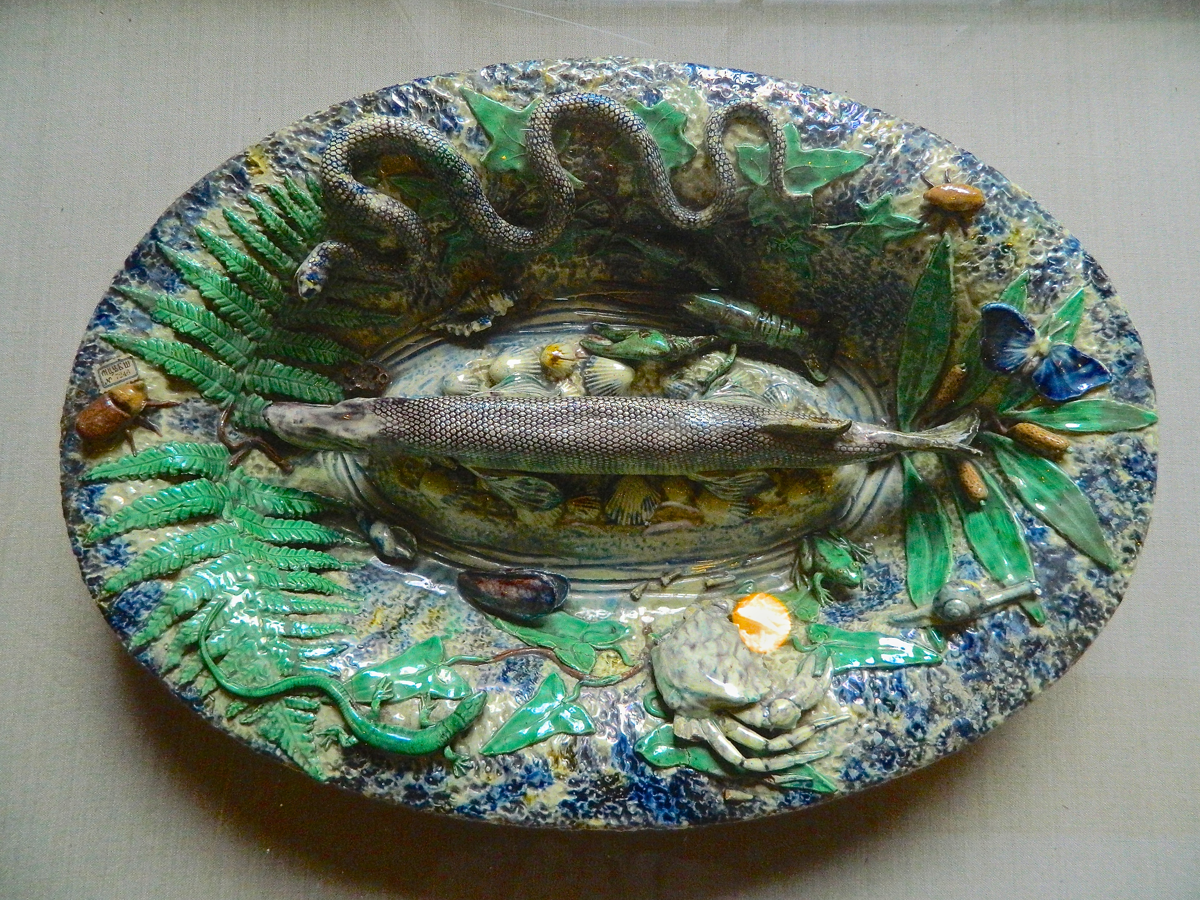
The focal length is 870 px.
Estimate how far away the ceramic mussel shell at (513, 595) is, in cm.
45.2
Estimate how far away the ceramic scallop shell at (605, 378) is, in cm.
48.4
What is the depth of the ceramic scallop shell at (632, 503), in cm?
51.2
